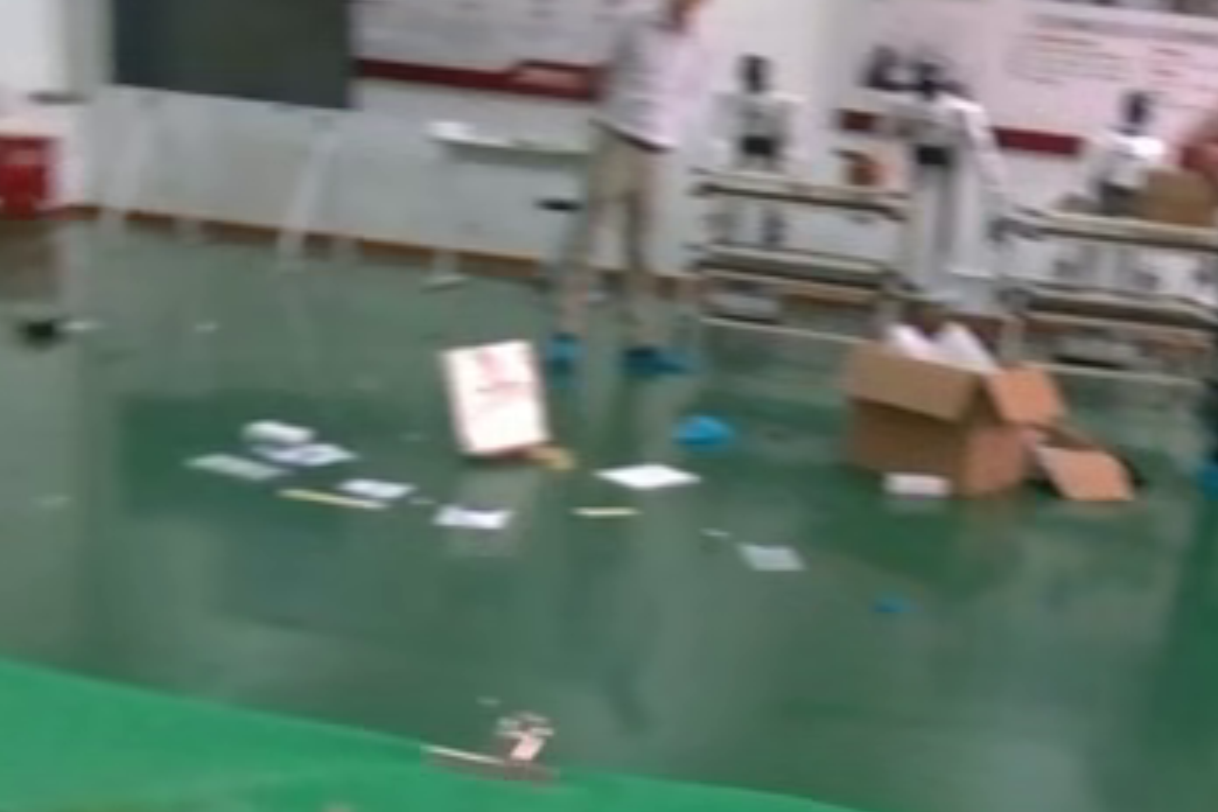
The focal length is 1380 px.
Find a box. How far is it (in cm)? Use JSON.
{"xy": [957, 425], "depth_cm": 432.3}
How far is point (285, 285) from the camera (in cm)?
632.7
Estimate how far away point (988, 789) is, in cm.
255.7
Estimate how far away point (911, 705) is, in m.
2.877
